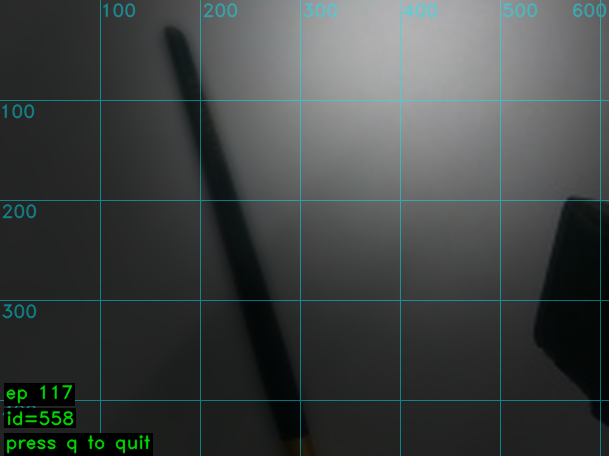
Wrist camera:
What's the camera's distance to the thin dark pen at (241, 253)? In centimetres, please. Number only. 16.6
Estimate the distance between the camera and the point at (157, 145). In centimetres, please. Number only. 16.9
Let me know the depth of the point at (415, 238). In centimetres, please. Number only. 17.4
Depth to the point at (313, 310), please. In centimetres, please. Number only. 16.8
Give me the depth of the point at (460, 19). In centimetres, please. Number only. 18.3
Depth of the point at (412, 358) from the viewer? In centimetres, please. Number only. 17.0
